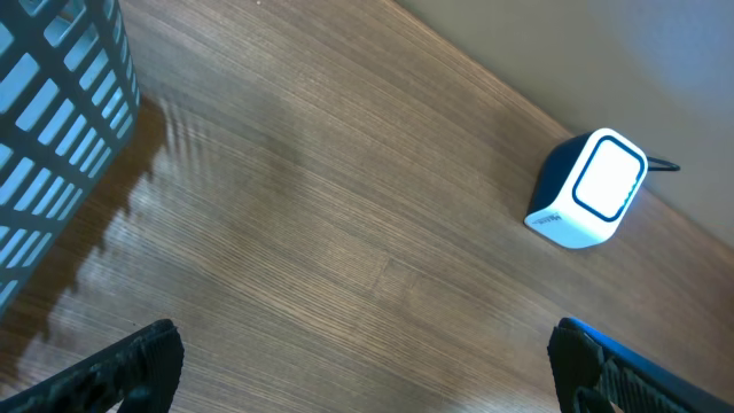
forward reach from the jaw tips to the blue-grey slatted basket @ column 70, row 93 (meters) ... 0.137
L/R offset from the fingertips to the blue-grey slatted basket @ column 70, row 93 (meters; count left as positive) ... +0.163
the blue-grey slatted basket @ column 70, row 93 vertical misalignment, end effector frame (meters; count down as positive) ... -0.040
